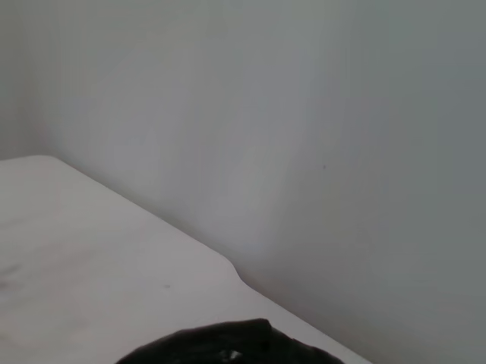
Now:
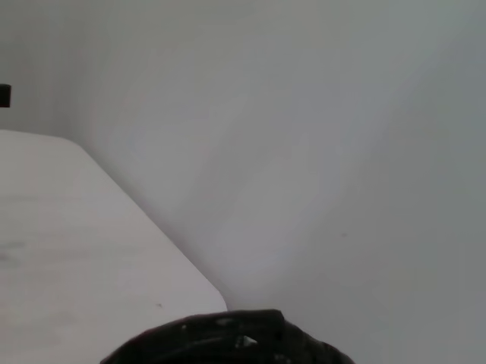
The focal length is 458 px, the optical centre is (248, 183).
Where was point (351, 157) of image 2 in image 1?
[307, 87]
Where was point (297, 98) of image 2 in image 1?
[239, 44]
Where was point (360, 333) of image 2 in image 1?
[363, 255]
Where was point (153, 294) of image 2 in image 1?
[159, 277]
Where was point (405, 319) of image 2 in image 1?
[400, 229]
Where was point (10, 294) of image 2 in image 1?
[17, 319]
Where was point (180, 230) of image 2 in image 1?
[172, 209]
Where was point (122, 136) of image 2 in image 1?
[90, 134]
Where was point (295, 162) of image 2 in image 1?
[256, 109]
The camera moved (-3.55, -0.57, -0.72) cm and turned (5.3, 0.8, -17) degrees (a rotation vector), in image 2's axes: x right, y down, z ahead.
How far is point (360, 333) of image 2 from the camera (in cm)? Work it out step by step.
Same point in image 1: (363, 255)
Lens distortion: small
Without the rotation = (363, 255) rotated by (-5.3, -0.8, 17) degrees = (326, 329)
Parallax in x = 326 − 360 = -34 px
Pixels from centre = 326 − 248 = 78 px
Depth = (focal length × move right − pixels from centre × move ahead) / parallax = (458 × (-3.55) − 78 × (-0.72)) / (-34) = (-1625.9 − (-56.16)) / (-34) = -1569.74 / (-34) = 46.2 cm
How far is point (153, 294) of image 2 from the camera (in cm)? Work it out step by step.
Same point in image 1: (159, 277)
Lens distortion: small
Without the rotation = (159, 277) rotated by (-5.3, -0.8, 17) degrees = (120, 290)
Parallax in x = 120 − 153 = -33 px
Pixels from centre = 120 − 248 = -128 px
Depth = (focal length × move right − pixels from centre × move ahead) / parallax = (458 × (-3.55) − (-128) × (-0.72)) / (-33) = (-1625.9 − 92.16) / (-33) = -1718.06 / (-33) = 52.1 cm
